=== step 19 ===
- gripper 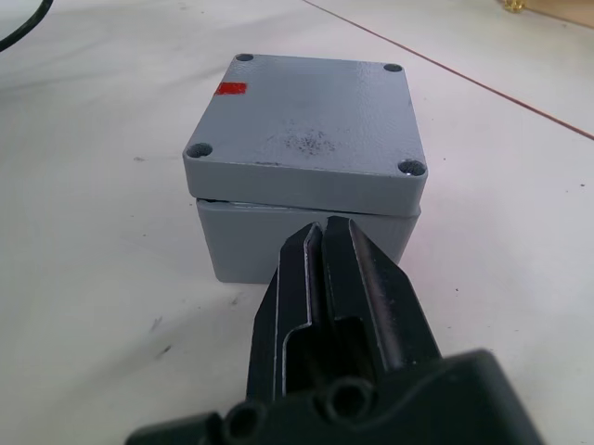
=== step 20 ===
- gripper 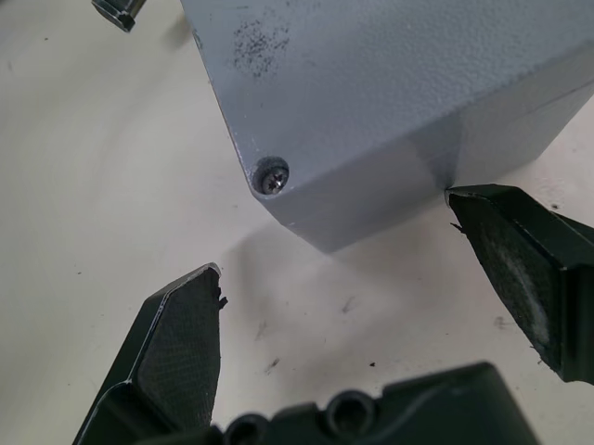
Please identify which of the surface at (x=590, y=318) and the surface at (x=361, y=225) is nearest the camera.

The surface at (x=590, y=318)

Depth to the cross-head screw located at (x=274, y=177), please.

6.8 cm

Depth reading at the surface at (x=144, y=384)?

6.4 cm

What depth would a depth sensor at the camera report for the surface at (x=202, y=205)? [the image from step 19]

10.7 cm

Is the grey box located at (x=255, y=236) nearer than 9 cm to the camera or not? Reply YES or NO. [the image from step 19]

NO

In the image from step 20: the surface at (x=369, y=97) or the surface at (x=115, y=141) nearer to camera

The surface at (x=369, y=97)

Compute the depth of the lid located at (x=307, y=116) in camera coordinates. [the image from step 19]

11.2 cm

